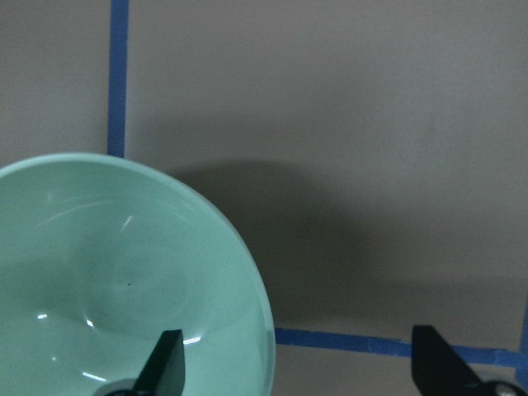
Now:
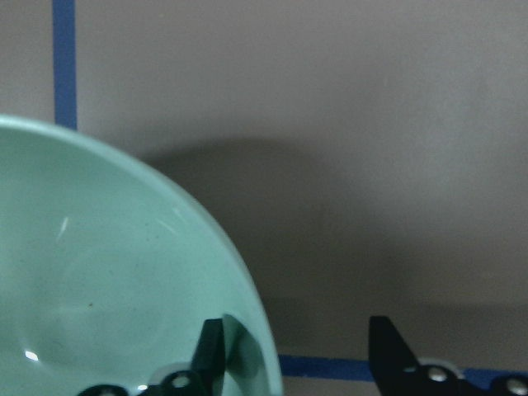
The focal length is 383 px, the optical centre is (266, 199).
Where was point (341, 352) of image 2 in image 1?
[320, 327]
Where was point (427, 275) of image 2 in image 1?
[387, 269]
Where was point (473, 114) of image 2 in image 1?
[425, 149]
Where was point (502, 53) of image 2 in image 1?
[447, 105]
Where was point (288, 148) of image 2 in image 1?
[285, 170]
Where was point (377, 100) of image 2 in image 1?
[353, 136]
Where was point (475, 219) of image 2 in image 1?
[424, 228]
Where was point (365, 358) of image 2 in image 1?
[339, 332]
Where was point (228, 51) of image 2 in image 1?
[242, 95]
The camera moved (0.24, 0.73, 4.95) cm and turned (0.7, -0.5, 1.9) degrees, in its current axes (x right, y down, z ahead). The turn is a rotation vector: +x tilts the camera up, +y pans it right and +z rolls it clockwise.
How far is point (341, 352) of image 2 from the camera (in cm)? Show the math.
Match in image 1: (320, 327)
Lens distortion: small
Corrected for the turn = (320, 327) rotated by (-0.7, 0.5, -1.9) degrees = (328, 330)
Parallax in y = 330 - 352 = -22 px
Pixels from centre = 330 - 199 = 131 px
Depth = (focal length · move down - pixels from centre · move ahead) / parallax = (383 · 0.73 - 131 · 4.95) / (-22) = (279.59 - 648.45) / (-22) = -368.86 / (-22) = 16.8 cm
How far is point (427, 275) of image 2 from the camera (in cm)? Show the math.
Match in image 1: (387, 269)
Lens distortion: small
Corrected for the turn = (387, 269) rotated by (-0.7, 0.5, -1.9) degrees = (393, 270)
Parallax in x = 393 - 427 = -34 px
Pixels from centre = 393 - 266 = 127 px
Depth = (focal length · move right - pixels from centre · move ahead) / parallax = (383 · 0.24 - 127 · 4.95) / (-34) = (91.92 - 628.65) / (-34) = -536.73 / (-34) = 15.8 cm
